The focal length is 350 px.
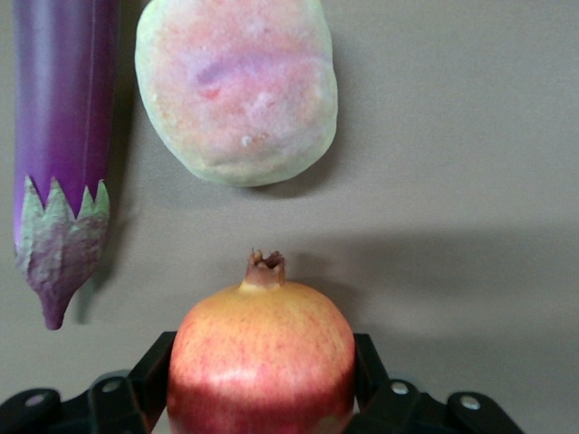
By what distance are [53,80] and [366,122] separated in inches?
5.39

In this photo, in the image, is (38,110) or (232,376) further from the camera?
(38,110)

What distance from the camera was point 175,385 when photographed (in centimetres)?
11.9

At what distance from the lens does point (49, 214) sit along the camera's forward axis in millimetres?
154

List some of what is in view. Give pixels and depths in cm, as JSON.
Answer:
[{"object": "peach-like fruit", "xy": [238, 91], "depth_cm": 10.5}, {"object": "red-orange fruit", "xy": [262, 363], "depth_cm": 11.1}]

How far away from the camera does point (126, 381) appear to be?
113mm

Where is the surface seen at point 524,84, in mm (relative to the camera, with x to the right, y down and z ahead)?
(102, -59, 152)

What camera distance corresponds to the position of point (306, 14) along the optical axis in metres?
0.108

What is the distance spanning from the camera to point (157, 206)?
0.182m

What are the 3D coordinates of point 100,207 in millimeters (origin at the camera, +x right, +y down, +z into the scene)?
(-91, -5, 165)

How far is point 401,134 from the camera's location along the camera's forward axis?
0.529ft

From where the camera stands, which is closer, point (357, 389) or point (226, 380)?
point (226, 380)

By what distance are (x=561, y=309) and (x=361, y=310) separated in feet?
0.293

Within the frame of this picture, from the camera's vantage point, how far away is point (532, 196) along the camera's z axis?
0.155 metres

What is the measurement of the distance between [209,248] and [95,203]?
0.187 feet

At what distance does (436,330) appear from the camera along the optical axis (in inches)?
6.56

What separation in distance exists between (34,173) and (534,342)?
237mm

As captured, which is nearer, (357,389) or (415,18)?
(357,389)
